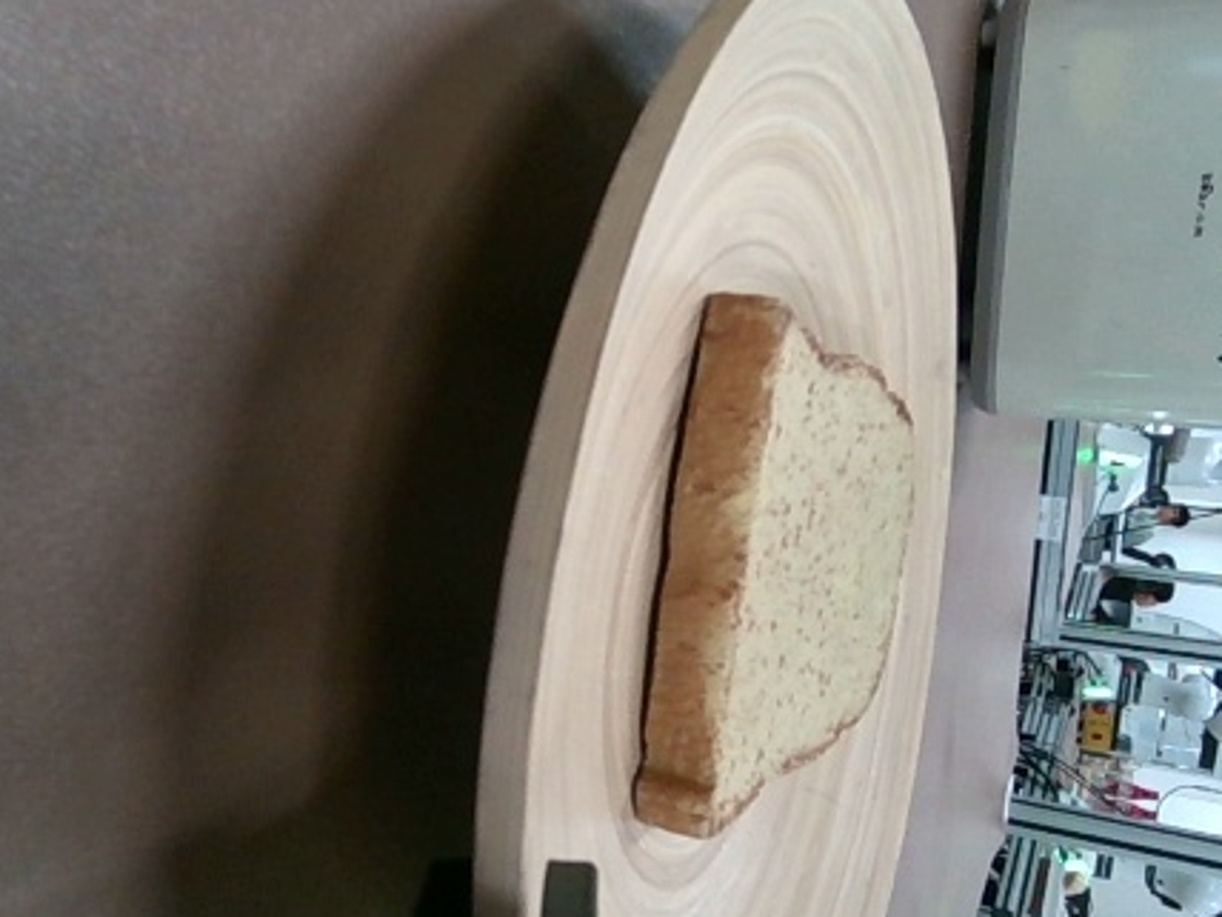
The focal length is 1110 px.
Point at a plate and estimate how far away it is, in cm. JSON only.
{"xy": [800, 167], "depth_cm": 25.7}
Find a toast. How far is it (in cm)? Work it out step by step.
Position in the image: (789, 567)
Edge pixels: (743, 813), (814, 342)
Apparent size = √((814 - 743)² + (813 - 342)²) = 476 px
True size ≈ 11.0 cm
Depth = focal length · true size / apparent size = 1110 · 11.0 / 476 = 25.7 cm
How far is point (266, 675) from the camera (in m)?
0.159
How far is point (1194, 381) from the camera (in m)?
0.612
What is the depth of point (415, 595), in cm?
19.0
